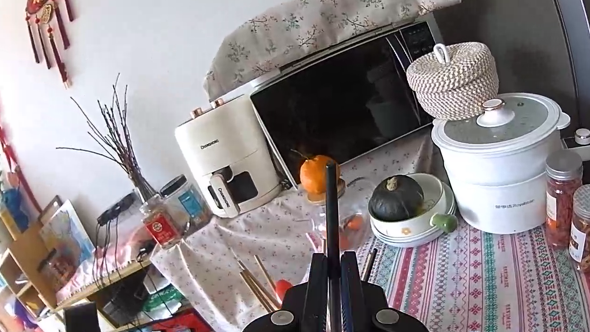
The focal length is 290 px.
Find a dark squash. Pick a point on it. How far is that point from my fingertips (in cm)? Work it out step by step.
Where the fingertips would meet: pixel (337, 267), depth: about 12.9 cm
Dark squash: pixel (397, 198), depth: about 49.9 cm
Forward = object depth - fingertip depth = 49.9 - 12.9 = 37.0 cm
Right of the fingertips: about 10.7 cm
Down from the fingertips: about -1.6 cm
Straight-line distance = sqrt(forward^2 + right^2 + down^2) = sqrt(37.0^2 + 10.7^2 + (-1.6)^2) = 38.5 cm
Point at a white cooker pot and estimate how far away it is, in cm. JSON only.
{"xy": [496, 154], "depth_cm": 34.4}
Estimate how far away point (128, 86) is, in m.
0.788
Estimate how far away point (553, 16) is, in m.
0.361
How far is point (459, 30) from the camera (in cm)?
65.8
